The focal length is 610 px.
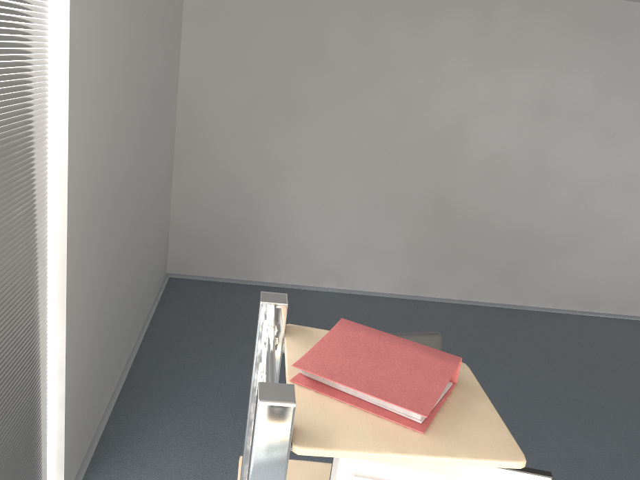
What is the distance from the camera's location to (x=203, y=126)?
5.45 meters

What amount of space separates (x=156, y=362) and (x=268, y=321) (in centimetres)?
294

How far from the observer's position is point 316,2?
5.22 m

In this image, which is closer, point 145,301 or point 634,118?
point 145,301

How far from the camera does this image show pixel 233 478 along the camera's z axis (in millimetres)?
3243

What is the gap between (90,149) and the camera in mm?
2726

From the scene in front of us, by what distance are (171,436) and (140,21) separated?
7.86 feet

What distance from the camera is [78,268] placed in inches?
107

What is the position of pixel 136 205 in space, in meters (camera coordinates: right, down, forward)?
(-1.19, -0.22, 3.96)

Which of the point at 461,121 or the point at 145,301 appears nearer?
the point at 145,301

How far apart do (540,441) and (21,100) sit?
357 cm

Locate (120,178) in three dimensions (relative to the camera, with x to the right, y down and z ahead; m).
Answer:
(-1.11, -0.34, 3.39)

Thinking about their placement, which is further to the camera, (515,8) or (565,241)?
(565,241)

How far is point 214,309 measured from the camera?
525 cm

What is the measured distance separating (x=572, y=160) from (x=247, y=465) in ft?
16.6

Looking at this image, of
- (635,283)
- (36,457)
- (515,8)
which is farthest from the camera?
(635,283)

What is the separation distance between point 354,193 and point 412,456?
4642 millimetres

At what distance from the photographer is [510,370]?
4.88 m

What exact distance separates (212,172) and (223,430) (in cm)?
264

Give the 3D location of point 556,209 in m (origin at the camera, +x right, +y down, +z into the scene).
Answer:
(2.30, -0.30, 5.96)

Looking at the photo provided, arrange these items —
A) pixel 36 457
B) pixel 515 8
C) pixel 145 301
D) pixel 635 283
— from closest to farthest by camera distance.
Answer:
pixel 36 457, pixel 145 301, pixel 515 8, pixel 635 283

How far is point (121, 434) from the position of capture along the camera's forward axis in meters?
3.46

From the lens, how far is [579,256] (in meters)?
6.13
